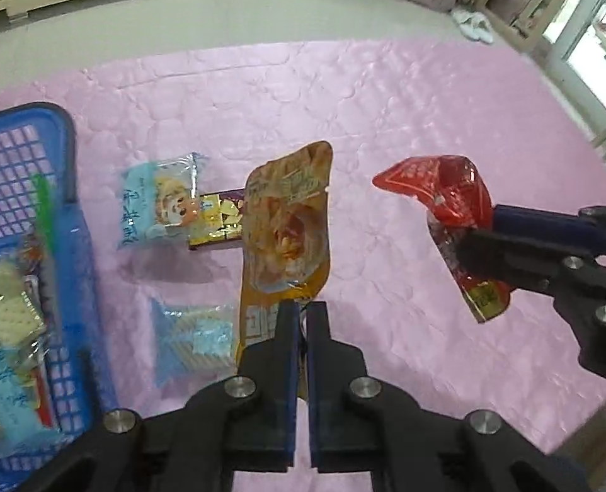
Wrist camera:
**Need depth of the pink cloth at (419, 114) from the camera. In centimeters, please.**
Close to 44.8 cm.

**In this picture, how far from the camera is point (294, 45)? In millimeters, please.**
Roughly 474 mm.

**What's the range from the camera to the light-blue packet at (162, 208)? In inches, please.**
The depth is 11.6 in.

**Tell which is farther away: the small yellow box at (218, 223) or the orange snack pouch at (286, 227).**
Probably the small yellow box.

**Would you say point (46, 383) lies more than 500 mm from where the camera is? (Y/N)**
N

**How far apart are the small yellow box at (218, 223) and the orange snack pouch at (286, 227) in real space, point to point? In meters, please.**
0.198 m or so.

